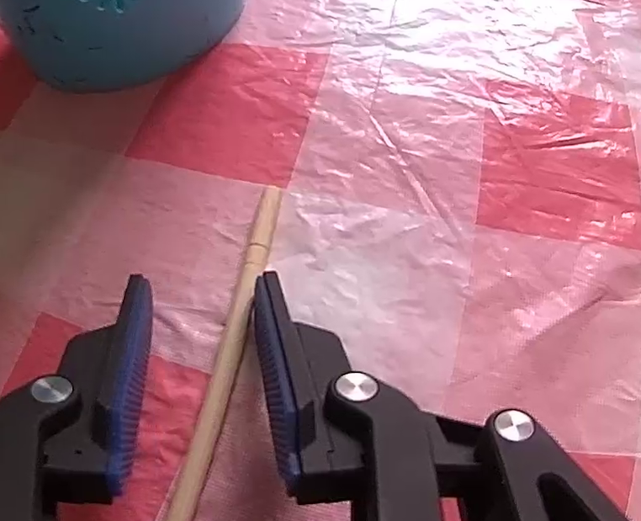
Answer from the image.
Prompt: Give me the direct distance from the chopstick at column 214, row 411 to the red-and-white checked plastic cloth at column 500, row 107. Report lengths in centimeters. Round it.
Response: About 12 centimeters.

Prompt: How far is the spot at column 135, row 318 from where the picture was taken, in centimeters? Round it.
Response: About 10 centimeters.

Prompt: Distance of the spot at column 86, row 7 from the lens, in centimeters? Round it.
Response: About 13 centimeters.

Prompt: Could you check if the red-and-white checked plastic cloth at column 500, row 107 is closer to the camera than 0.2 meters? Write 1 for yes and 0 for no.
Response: 1

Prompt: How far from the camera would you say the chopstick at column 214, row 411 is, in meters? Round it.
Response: About 0.12 meters.

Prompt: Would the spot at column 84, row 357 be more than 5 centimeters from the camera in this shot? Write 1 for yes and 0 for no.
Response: 1

